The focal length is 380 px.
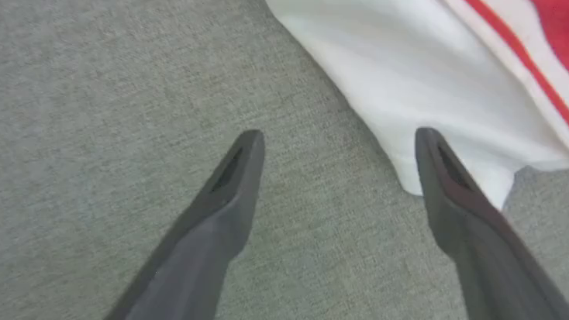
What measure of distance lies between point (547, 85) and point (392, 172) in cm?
6.1

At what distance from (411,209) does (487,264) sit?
0.262 ft

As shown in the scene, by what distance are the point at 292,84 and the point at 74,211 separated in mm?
89

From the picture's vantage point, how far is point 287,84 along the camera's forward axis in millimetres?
140

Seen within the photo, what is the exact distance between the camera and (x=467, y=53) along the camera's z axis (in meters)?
0.104

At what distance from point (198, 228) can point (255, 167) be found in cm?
2.6

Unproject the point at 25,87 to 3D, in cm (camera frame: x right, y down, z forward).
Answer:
(-9.2, -2.6, 13.9)

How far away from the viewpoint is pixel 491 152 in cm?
12.7

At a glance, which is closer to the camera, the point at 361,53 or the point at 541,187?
the point at 361,53

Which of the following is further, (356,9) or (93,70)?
(93,70)

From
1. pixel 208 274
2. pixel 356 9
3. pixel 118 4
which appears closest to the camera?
pixel 208 274

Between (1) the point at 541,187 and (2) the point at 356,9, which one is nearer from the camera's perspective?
(2) the point at 356,9

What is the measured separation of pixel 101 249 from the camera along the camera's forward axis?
0.471 feet

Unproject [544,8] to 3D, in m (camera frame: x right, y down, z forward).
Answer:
(0.077, -0.045, 0.099)

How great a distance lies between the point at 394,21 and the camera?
4.20 inches

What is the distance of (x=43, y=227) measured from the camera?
14.3cm

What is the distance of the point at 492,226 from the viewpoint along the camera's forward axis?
0.071 meters

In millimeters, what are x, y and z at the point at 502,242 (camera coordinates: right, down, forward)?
(40, 16, 68)

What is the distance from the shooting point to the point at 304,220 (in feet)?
0.474

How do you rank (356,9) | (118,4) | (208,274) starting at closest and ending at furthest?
(208,274) → (356,9) → (118,4)

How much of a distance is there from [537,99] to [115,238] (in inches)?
5.85

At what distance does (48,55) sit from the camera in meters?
0.139
